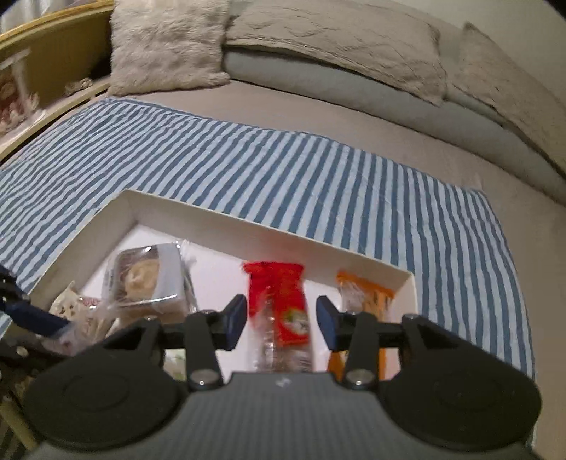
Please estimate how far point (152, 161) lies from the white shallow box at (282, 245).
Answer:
approximately 0.281 meters
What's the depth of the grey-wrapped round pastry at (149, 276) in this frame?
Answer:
approximately 0.156 meters
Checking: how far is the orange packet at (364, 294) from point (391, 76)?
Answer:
approximately 0.721 meters
